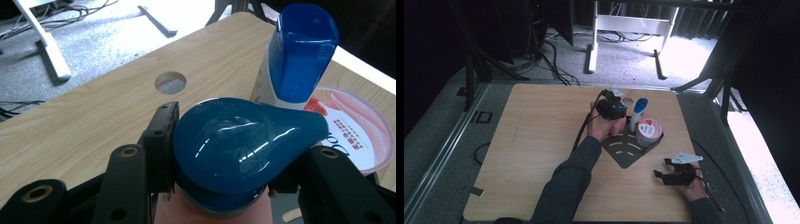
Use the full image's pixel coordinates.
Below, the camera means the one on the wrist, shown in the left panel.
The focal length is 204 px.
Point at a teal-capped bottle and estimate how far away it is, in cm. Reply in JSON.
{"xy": [242, 145], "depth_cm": 7.2}
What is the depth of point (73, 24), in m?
1.494
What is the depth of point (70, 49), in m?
1.325
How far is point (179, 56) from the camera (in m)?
0.357
